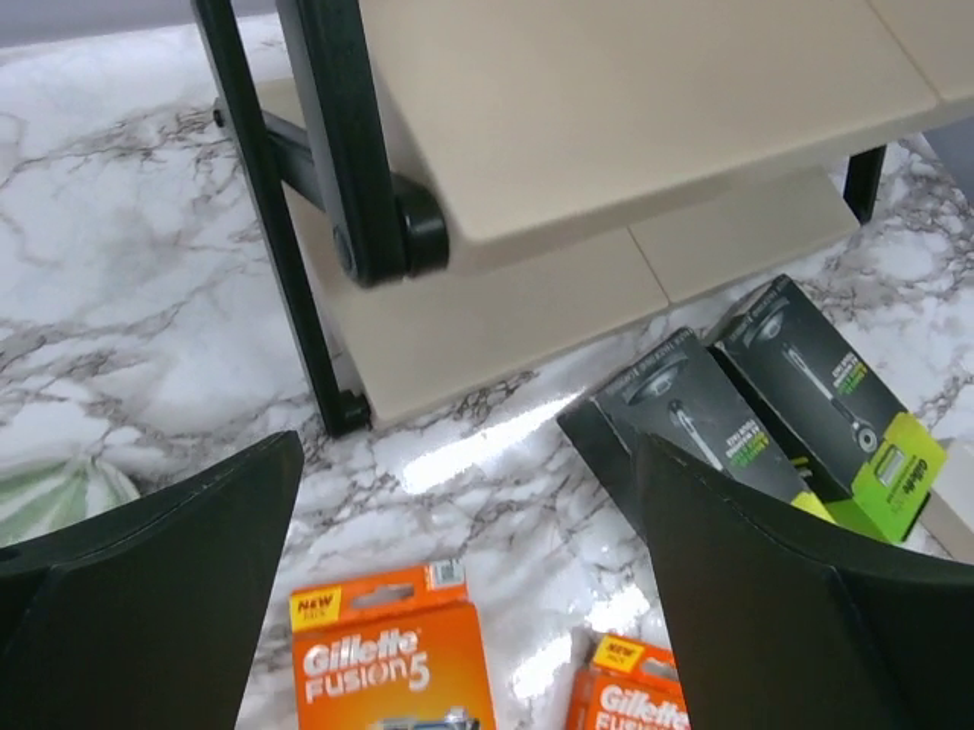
Input: Which image half, left or right, should the arm drop a lid in so it is on the other side from the black Gillette razor pack at pixel (868, 457)?
1: right
2: left
Output: 2
Input: In the horizontal range covered by the orange pack at pixel (387, 645) and the black Gillette razor pack at pixel (868, 457), is the orange pack at pixel (387, 645) at the left or right end?
1: right
2: left
Output: 2
